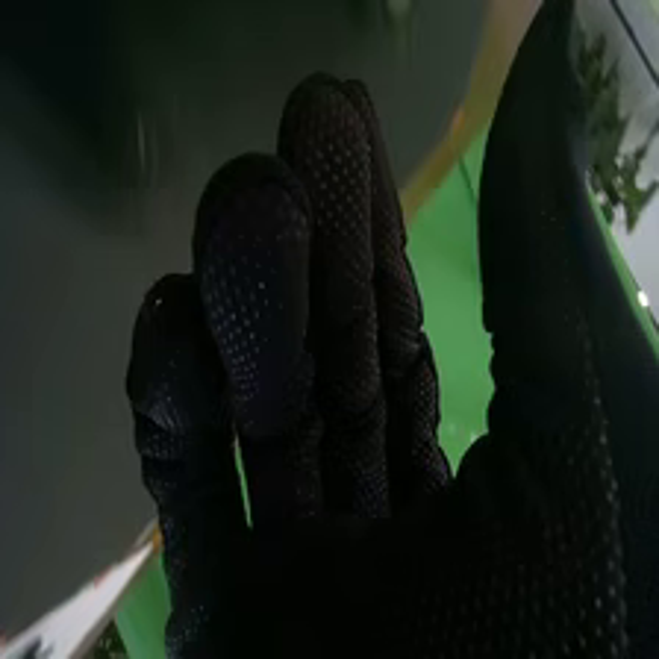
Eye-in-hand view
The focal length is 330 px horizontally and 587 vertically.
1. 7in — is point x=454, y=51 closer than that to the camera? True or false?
False.
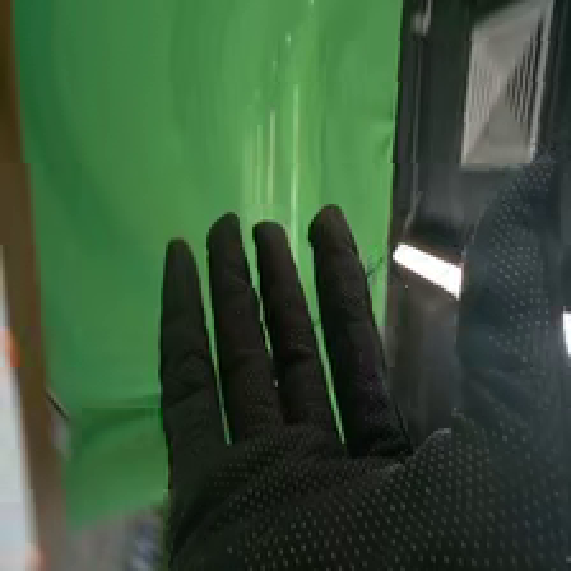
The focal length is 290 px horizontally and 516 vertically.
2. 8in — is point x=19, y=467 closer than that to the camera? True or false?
False.
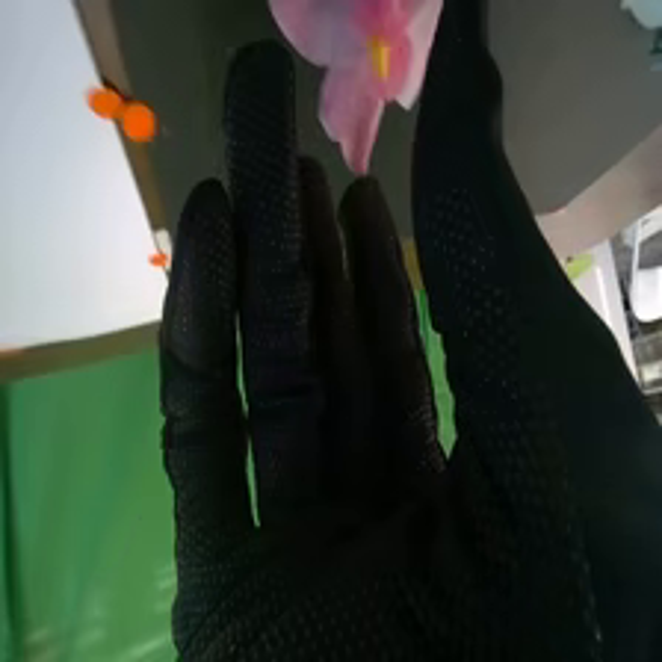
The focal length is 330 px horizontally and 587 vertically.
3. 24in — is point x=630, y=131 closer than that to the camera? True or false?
True.
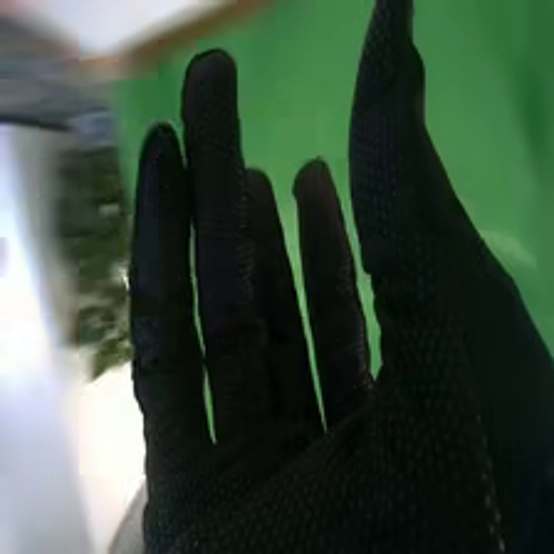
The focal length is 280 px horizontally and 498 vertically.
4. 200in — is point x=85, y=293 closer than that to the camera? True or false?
True.
